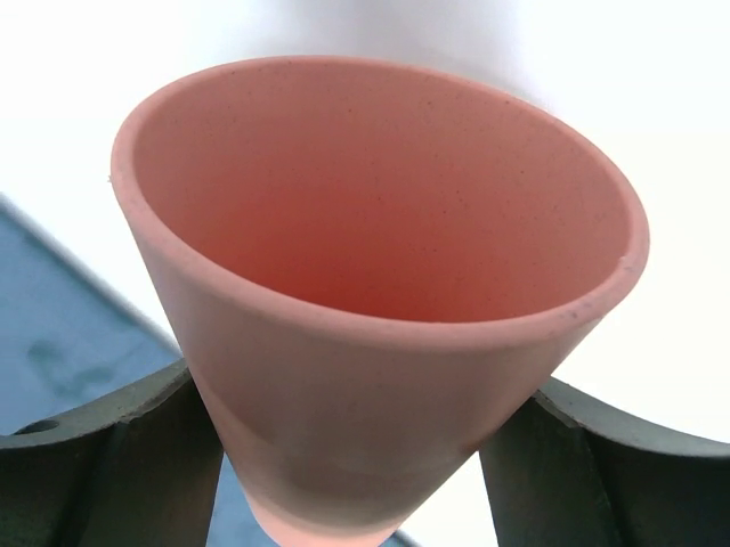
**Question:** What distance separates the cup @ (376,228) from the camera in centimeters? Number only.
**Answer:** 12.2

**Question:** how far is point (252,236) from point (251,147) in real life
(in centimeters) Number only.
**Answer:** 2.2

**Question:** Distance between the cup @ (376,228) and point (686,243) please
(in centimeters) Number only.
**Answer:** 9.4

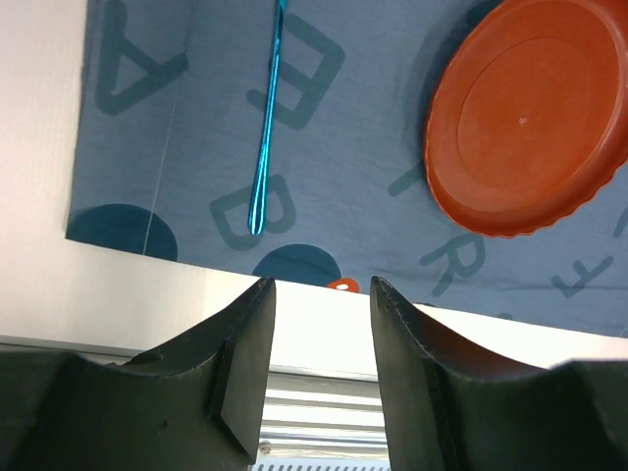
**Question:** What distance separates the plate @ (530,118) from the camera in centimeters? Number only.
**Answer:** 27.5

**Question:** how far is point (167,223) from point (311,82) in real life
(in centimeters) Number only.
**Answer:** 13.4

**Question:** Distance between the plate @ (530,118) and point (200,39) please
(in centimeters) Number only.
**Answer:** 23.0

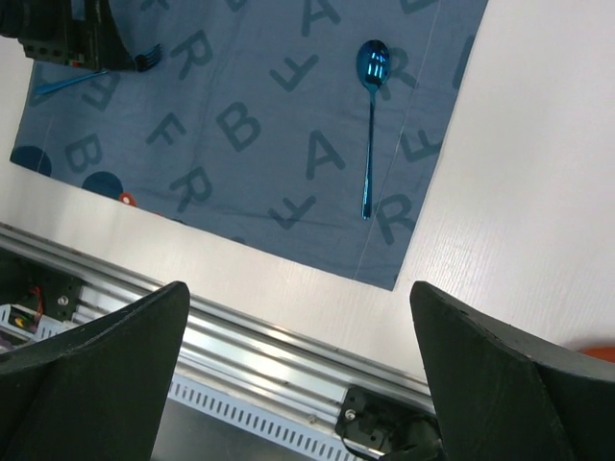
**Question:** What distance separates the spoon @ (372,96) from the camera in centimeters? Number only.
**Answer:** 45.9

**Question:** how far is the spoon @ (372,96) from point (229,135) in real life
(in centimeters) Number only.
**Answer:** 18.9

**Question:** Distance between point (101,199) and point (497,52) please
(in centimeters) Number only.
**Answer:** 54.9

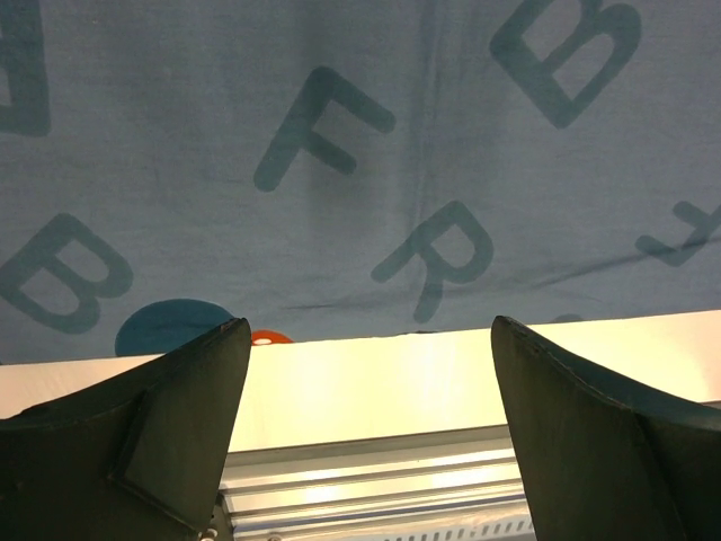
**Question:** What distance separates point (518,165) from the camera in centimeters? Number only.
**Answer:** 19.9

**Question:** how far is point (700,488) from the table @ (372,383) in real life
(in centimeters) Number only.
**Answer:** 21.9

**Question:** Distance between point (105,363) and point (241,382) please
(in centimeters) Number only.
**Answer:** 13.5

